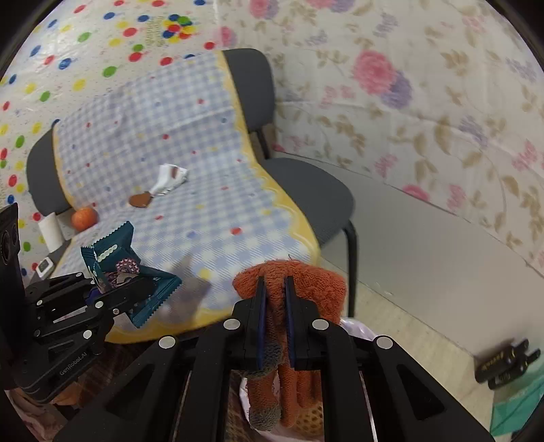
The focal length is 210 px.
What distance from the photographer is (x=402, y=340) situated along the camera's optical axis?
1.728ft

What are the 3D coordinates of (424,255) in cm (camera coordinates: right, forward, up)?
(40.5, 45.7, -6.4)

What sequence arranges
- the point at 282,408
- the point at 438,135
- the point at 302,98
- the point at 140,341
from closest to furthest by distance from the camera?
the point at 282,408 < the point at 140,341 < the point at 438,135 < the point at 302,98

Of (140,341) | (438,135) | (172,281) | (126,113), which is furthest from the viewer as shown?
(126,113)

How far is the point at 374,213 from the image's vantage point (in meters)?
0.543

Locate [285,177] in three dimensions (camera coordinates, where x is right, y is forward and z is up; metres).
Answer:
(0.023, 0.410, 0.108)

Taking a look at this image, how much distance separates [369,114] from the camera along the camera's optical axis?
40.4cm

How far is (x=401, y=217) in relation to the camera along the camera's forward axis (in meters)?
0.475

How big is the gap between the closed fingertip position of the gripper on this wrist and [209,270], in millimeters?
154

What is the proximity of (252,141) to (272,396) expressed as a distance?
582 millimetres

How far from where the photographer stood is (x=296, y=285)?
0.137 m

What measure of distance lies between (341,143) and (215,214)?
393 millimetres

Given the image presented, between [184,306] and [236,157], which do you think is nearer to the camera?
[184,306]

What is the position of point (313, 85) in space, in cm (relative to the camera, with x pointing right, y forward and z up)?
(10.8, 47.0, 40.3)

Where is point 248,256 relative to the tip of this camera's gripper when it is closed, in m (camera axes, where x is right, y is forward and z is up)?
(-0.035, 0.137, 0.005)

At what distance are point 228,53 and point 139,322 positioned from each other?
25.22 inches

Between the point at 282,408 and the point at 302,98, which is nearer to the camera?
the point at 282,408

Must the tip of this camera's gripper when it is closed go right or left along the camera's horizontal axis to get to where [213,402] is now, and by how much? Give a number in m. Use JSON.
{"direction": "left", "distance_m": 0.018}

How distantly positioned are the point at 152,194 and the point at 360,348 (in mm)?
521

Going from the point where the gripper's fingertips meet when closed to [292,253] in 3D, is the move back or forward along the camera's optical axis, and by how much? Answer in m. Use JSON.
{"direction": "forward", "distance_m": 0.141}

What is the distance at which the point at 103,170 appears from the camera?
0.411 meters

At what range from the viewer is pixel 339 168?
56.8 centimetres

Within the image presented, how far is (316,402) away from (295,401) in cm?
1.5

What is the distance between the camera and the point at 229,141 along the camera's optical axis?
522mm

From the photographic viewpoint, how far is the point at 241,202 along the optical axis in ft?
1.196

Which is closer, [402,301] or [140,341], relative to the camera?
[140,341]

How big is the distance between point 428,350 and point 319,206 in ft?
2.068
